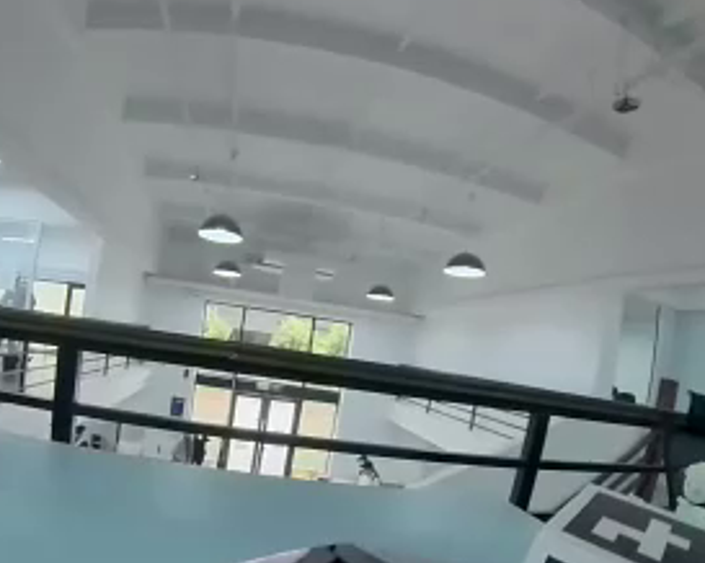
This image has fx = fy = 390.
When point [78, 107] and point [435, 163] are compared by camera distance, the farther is point [435, 163].
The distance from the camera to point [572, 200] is 5.0 m.
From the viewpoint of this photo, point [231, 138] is 4.7 m away.
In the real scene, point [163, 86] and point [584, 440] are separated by 5.2 m, point to point.
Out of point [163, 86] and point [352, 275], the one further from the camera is point [352, 275].
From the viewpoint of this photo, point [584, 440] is 2.8 m away.
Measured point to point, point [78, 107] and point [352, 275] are 4.8 m apart.
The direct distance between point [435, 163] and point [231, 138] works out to 2.5 m.
